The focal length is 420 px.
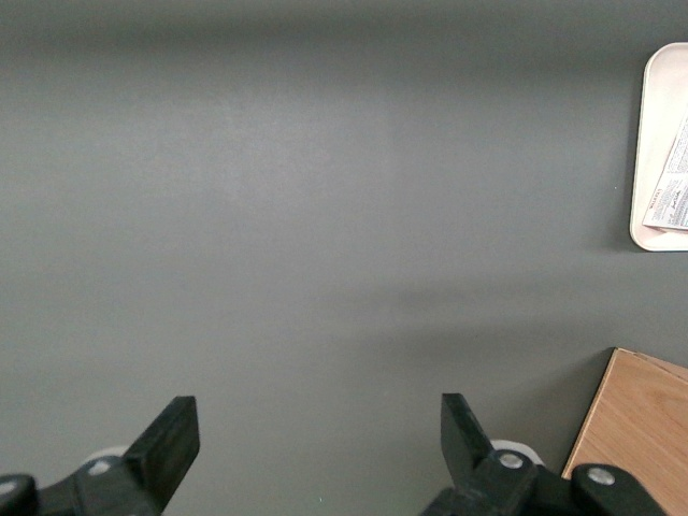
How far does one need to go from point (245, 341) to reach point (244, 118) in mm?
303

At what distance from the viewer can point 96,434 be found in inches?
24.26

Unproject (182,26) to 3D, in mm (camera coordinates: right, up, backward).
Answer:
(-207, 298, -521)

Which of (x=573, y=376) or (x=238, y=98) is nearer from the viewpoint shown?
(x=238, y=98)

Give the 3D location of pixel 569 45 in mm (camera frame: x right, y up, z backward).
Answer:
(281, 276, -524)

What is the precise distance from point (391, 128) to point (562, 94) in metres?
0.224

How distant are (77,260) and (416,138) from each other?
1.600 ft

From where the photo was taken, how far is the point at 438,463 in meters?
0.647

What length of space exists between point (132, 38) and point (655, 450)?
799 mm

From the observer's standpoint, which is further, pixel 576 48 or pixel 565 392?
pixel 565 392

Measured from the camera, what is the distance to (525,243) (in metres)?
0.566

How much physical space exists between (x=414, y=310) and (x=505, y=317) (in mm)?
129

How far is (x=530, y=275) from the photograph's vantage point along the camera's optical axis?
57.3cm

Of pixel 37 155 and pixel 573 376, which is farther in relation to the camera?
pixel 573 376

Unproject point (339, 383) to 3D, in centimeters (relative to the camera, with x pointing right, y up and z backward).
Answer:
(-1.1, -17.2, -60.1)

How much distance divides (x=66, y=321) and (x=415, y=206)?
1.680 feet

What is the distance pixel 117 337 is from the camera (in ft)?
1.927

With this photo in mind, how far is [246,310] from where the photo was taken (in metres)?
0.582

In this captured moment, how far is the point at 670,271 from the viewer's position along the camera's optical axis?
575mm

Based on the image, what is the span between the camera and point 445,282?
0.576 meters

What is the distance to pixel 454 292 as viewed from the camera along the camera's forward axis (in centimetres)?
57.8
